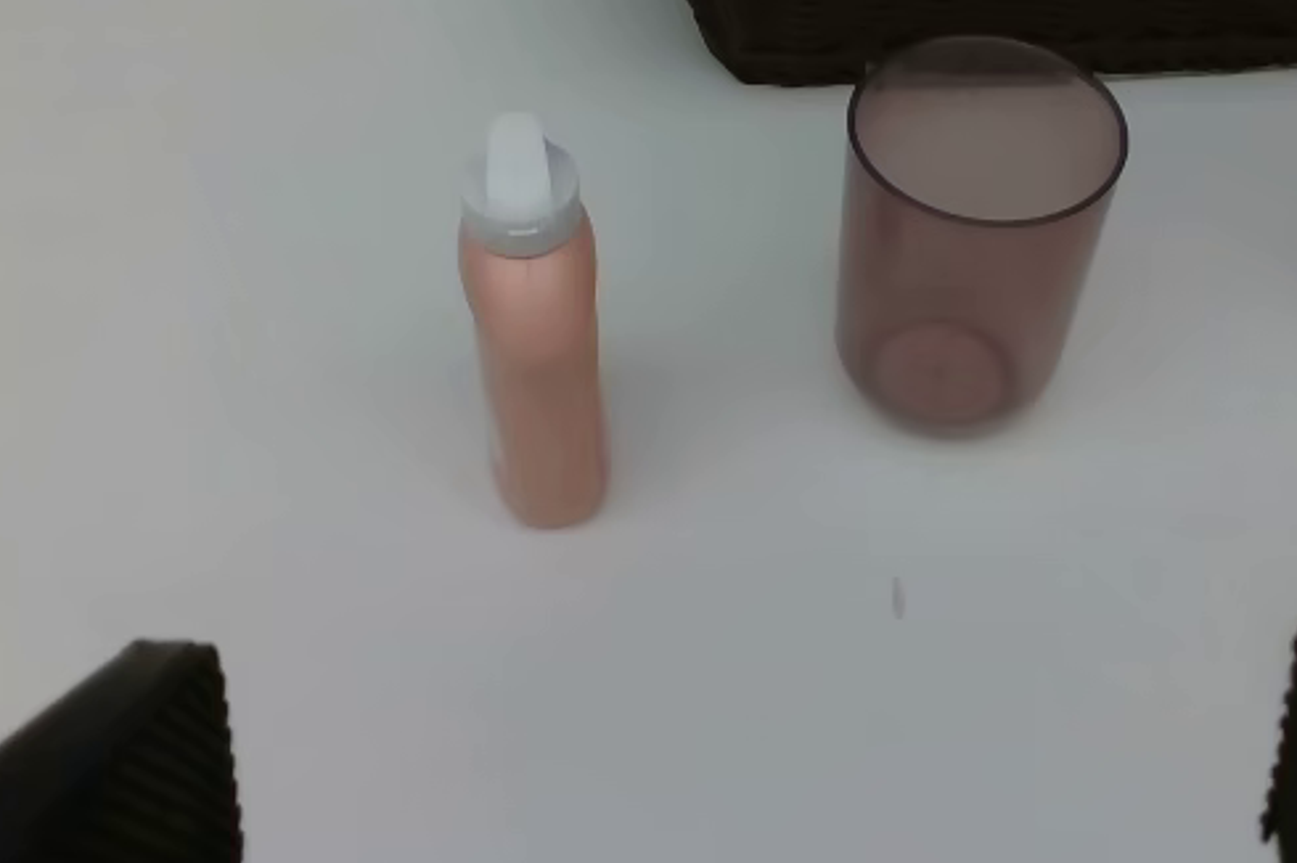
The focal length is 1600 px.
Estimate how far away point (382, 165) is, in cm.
53.1
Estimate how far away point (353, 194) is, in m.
0.523
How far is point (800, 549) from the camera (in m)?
0.436
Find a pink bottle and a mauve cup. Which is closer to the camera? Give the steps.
Pink bottle: pixel (528, 247), depth ≈ 37.2 cm
Mauve cup: pixel (988, 146), depth ≈ 43.8 cm
Comparison: 37.2 < 43.8
Answer: pink bottle
